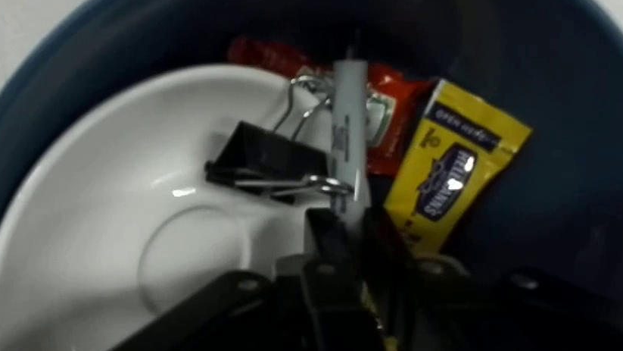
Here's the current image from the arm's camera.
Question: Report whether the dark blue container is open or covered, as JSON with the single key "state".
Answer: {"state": "open"}

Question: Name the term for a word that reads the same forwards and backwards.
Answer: A word that reads the same forwards and backwards is called a palindrome.

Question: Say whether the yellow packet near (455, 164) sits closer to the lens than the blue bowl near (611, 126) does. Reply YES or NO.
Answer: NO

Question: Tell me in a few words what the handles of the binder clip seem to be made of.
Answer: Shiny silver metal wire

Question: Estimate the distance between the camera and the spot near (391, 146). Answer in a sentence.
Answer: I'd say 0.180 metres.

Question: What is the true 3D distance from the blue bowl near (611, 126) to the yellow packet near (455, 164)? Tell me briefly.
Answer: approx 0.044 metres

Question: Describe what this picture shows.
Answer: A robot gripper reaches into a dark blue round container holding a white dish, a black binder clip, a pale stick-like item with printing on it, and yellow and red packets.

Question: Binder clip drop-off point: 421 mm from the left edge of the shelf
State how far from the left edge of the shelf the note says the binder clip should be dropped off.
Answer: The note says the binder clip should be dropped off 421 mm from the left edge of the shelf.

